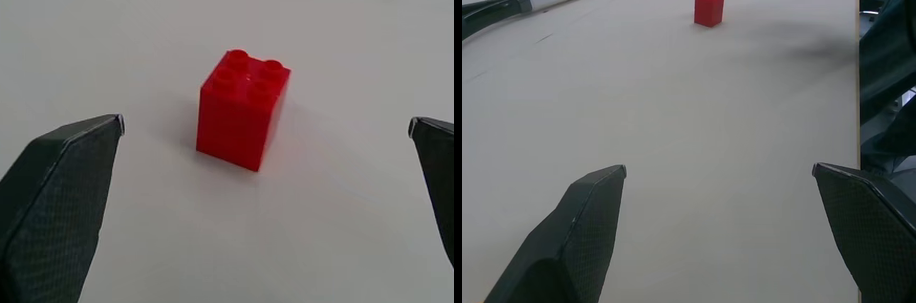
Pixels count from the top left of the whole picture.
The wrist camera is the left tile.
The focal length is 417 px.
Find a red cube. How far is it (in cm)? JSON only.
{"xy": [241, 110], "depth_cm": 15.7}
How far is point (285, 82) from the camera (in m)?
0.166
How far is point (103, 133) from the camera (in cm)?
8.7
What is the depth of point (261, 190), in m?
0.161
